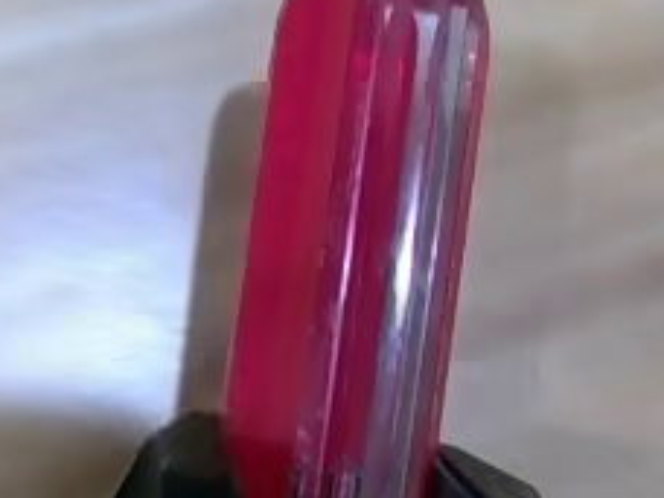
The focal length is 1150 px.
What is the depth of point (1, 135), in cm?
14.5
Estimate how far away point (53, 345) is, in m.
0.143
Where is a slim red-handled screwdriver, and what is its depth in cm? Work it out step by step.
Pixel: (353, 208)
Edges: (232, 367), (443, 395)
Size in the image = √((443 - 232)² + (395 - 367)²) = 213 px
Physical size ≈ 2.2 cm
Depth = focal length · physical size / size in the image = 1150 · 2.2 / 213 = 11.9 cm
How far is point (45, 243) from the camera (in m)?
0.144
